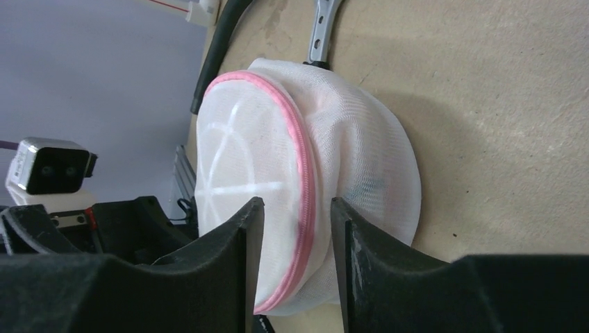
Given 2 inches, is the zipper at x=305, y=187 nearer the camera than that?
No.

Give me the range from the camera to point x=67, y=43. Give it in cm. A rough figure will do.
52 centimeters.

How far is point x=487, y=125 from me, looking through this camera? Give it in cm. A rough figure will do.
16 centimeters.

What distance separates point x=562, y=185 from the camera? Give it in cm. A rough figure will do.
13 centimeters.

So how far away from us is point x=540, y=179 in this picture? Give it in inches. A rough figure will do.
5 inches.

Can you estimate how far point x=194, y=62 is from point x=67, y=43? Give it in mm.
218 millimeters.

